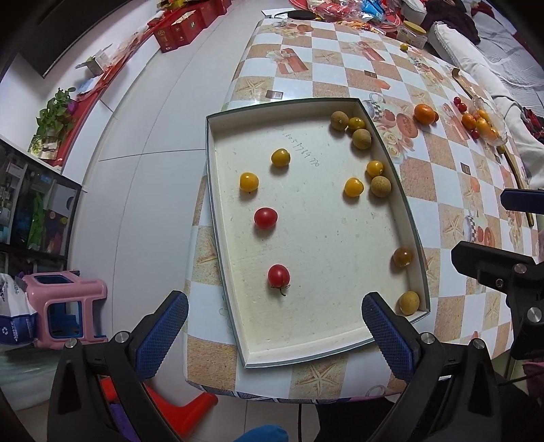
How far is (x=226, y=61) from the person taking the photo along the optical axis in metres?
1.061

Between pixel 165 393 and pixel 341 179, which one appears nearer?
pixel 341 179

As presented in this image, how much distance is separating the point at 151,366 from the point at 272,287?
0.161 metres

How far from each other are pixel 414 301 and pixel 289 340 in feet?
0.481

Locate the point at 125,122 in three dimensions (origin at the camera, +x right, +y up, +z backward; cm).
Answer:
(-99.4, 73.8, -100.2)

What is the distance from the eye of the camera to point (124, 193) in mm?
897

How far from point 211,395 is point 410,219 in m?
0.995

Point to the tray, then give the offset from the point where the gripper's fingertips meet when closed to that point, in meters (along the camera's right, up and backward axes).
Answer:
[218,204], offset (-0.061, 0.065, -0.092)

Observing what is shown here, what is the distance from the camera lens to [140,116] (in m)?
0.999

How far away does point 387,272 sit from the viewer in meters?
0.216

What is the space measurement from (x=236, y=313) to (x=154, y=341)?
5.59 inches

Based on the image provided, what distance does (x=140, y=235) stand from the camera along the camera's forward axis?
2.785 feet

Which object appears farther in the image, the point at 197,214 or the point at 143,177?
the point at 143,177

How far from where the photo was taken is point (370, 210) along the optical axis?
23.0 cm

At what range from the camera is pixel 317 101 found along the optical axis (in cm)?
23.4

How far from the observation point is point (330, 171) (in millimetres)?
239

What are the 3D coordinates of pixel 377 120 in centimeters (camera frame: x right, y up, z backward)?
(15.9, 17.2, -26.0)

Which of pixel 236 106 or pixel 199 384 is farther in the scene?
pixel 236 106
